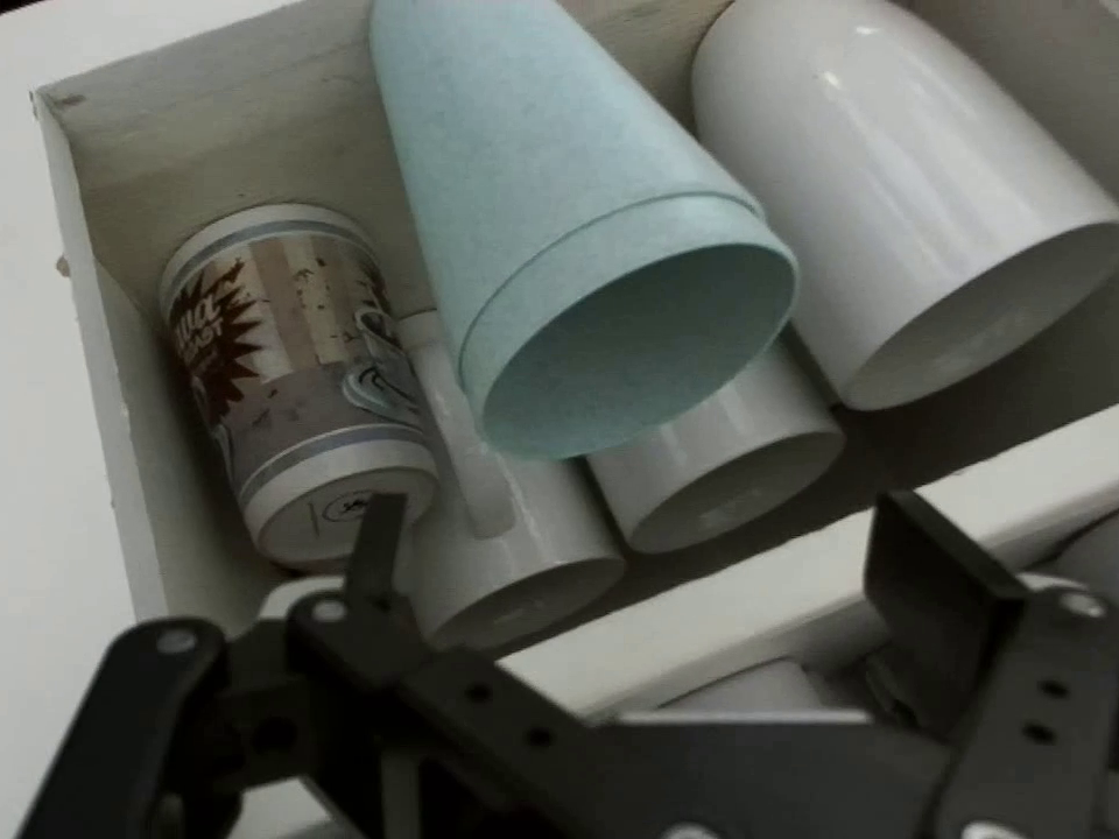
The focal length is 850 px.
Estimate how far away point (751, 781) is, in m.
0.086
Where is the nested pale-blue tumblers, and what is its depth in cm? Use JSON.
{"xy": [562, 234], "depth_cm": 19.0}
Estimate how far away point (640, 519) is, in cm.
33.3
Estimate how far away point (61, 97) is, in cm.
25.6
